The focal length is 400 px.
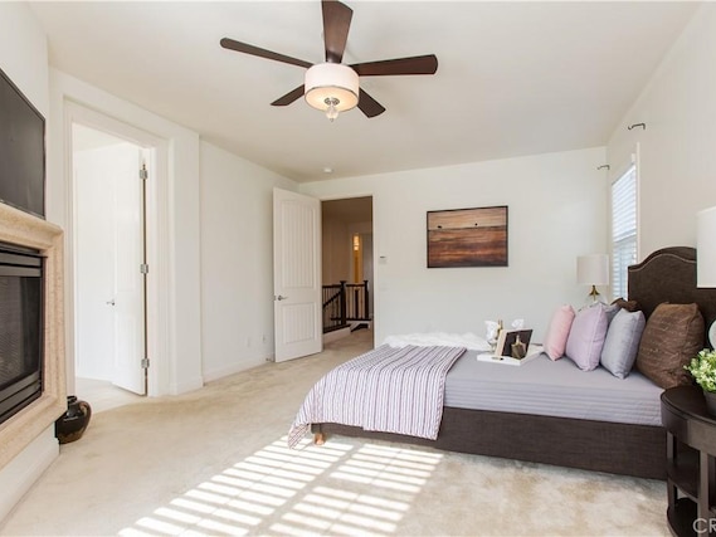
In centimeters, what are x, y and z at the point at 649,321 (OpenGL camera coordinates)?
(173, -31, -235)

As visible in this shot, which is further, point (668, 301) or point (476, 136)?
point (476, 136)

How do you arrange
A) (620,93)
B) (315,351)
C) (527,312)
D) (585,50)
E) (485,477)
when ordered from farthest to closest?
(315,351) → (527,312) → (620,93) → (585,50) → (485,477)

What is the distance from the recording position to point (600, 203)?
15.0 feet

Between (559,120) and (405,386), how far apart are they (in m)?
2.97

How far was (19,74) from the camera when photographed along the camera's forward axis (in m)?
2.13

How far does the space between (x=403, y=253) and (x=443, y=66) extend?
3.01 metres

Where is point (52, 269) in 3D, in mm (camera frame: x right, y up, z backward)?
(-1820, -8, -2371)

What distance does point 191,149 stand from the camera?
405 centimetres

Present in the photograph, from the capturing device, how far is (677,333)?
6.71ft

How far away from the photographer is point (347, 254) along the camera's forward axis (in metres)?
10.4

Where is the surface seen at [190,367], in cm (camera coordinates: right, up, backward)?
(-168, -100, -398)

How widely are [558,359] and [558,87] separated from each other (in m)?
2.08

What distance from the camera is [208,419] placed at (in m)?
3.12

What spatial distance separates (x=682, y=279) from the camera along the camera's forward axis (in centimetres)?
238

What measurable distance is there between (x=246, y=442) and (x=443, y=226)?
3.62 meters

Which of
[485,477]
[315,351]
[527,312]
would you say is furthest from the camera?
[315,351]

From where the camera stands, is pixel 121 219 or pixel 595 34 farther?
pixel 121 219

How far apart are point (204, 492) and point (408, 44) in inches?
112

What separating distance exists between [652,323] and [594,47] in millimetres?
1773

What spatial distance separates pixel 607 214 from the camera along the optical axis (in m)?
4.46

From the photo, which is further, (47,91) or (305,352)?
(305,352)

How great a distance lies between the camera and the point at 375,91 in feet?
10.3
